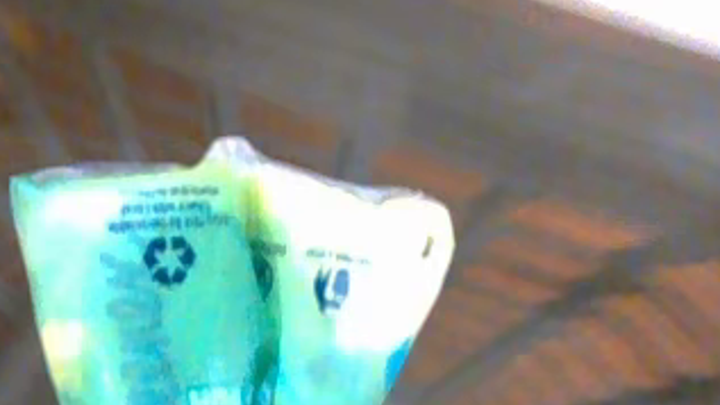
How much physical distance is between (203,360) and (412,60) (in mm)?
417

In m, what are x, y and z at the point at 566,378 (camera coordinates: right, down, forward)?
(0.105, 0.092, 0.412)

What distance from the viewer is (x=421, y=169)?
44.4cm

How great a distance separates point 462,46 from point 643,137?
4.63 inches

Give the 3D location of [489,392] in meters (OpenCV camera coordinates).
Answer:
(0.065, 0.099, 0.406)

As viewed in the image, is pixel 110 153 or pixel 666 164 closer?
pixel 110 153

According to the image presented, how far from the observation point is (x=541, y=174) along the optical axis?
450 millimetres

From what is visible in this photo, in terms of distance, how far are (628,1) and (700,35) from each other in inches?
1.86

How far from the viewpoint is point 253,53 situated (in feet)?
1.51

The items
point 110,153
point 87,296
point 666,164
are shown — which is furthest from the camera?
point 666,164

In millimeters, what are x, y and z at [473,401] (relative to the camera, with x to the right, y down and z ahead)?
(57, 104, 404)

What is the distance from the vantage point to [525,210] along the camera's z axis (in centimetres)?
44.2

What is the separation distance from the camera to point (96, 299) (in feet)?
0.21

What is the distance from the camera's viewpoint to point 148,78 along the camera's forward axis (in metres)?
0.45

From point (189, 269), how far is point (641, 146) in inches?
17.06

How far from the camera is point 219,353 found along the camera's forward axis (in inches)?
2.68

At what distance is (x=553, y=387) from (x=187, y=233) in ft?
1.22

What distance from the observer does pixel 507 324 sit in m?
0.42

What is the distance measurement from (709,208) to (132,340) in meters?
0.44

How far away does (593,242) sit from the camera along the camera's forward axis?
1.442ft

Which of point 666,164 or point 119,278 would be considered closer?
point 119,278

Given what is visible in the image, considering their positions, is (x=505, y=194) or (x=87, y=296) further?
(x=505, y=194)

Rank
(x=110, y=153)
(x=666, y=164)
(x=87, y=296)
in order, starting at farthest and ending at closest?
(x=666, y=164) → (x=110, y=153) → (x=87, y=296)
